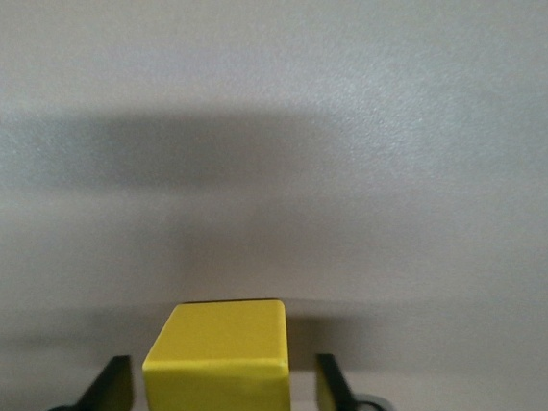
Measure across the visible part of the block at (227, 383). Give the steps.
Physical span ≈ 4.8 cm
Edge pixels: (146, 387), (289, 380)
Span in the image = √((289 − 146)² + (387 − 380)²) = 143 px
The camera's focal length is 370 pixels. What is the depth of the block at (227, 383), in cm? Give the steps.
Depth = focal length × physical span ÷ span in the image = 370 × 4.8 ÷ 143 = 12.4 cm
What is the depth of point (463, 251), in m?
0.16
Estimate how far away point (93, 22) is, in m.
0.15
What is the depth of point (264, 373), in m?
0.12
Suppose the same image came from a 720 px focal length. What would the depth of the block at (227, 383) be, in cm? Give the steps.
Depth = focal length × physical span ÷ span in the image = 720 × 4.8 ÷ 143 = 24.2 cm
